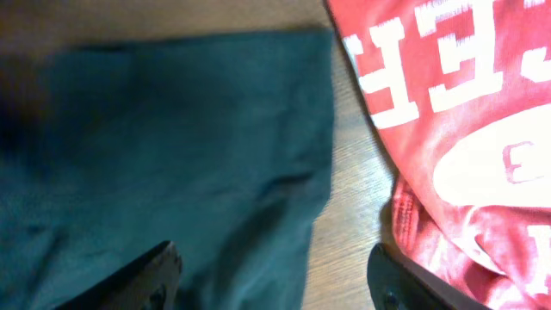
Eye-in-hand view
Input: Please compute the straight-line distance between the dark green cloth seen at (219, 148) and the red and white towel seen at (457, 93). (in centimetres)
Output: 13.5
